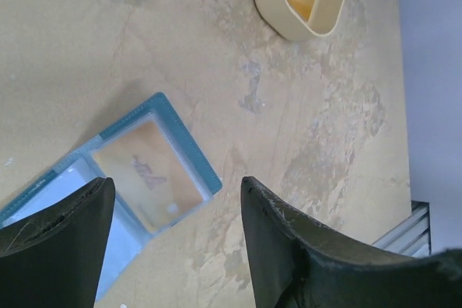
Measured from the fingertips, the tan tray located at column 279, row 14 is 26 centimetres away.
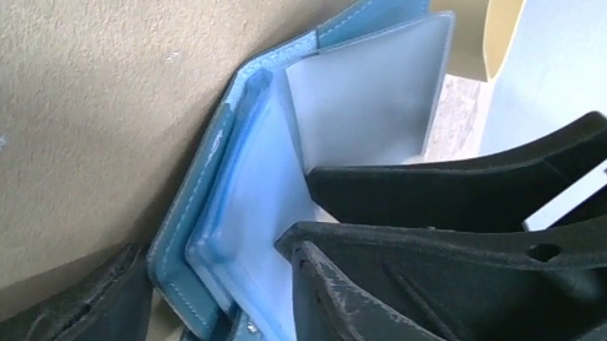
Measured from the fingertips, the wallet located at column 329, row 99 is 8 centimetres away.
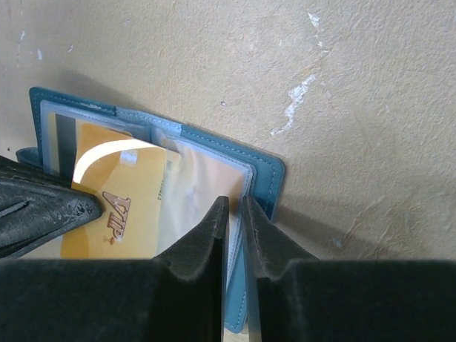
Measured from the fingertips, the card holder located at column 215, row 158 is 2 centimetres away.
